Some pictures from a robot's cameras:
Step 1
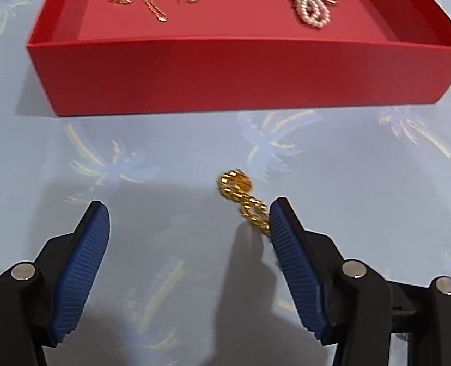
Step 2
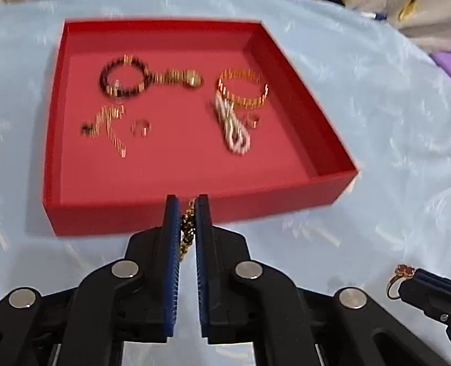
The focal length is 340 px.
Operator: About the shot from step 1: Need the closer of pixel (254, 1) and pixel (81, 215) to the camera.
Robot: It looks like pixel (81, 215) is nearer.
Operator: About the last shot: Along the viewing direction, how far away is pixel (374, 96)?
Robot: Close to 43.5 centimetres.
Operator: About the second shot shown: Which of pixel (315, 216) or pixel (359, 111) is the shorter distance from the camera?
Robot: It's pixel (315, 216).
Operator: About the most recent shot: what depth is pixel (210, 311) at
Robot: Looks like 7.3 centimetres.
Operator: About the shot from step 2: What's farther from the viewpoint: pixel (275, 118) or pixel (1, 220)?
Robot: The more distant is pixel (275, 118).
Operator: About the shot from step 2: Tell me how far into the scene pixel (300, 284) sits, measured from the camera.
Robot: 25.0 centimetres.
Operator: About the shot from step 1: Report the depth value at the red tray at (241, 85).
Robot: About 15.2 centimetres from the camera.
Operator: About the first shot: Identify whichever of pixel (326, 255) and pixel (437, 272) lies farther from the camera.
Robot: Pixel (437, 272) is further.
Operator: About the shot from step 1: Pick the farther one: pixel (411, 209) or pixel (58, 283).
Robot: Pixel (411, 209) is further away.
